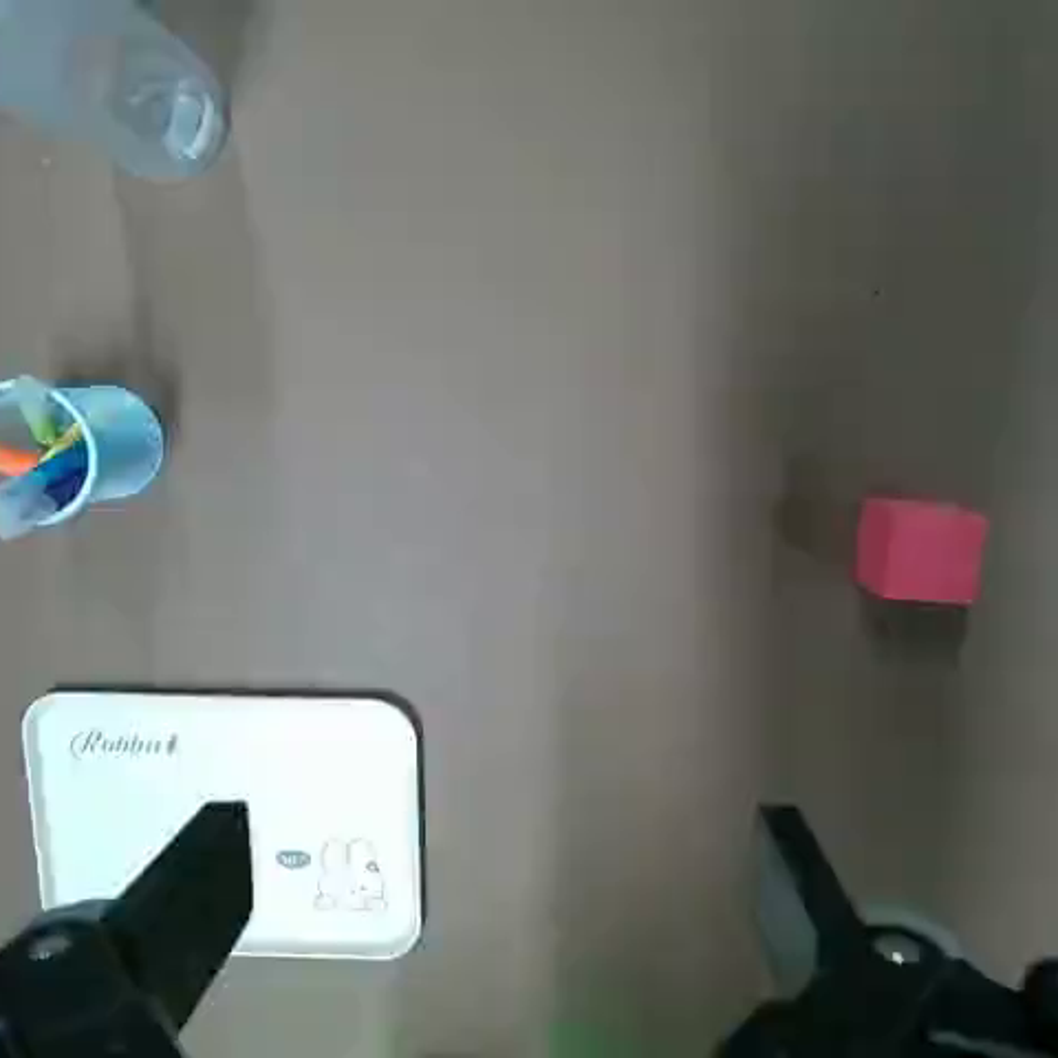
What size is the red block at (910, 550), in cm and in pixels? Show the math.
Real span ≈ 8.0 cm
Endpoints: (859, 546), (982, 556)
Span in pixels = √((982 − 859)² + (556 − 546)²) = 123 px
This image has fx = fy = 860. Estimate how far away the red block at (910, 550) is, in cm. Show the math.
Distance from the camera = focal length × real span ÷ span in pixels = 860 × 8.0 ÷ 123 = 55.9 cm
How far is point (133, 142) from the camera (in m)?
0.517
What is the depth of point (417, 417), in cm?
61.3
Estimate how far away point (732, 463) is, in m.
0.613
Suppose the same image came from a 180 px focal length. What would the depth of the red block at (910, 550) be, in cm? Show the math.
Distance from the camera = focal length × real span ÷ span in pixels = 180 × 8.0 ÷ 123 = 11.7 cm
